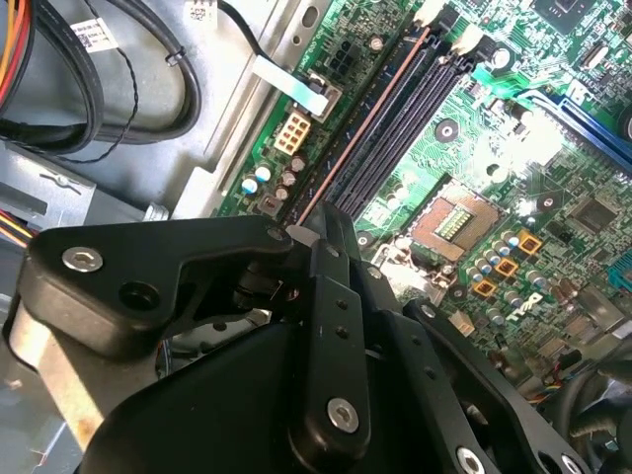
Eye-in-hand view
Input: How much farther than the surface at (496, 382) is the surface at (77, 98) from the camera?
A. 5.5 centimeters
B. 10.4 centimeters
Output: B.
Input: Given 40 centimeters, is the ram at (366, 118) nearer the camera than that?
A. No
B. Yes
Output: B.
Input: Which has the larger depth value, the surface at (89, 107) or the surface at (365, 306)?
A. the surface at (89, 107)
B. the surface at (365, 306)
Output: A.
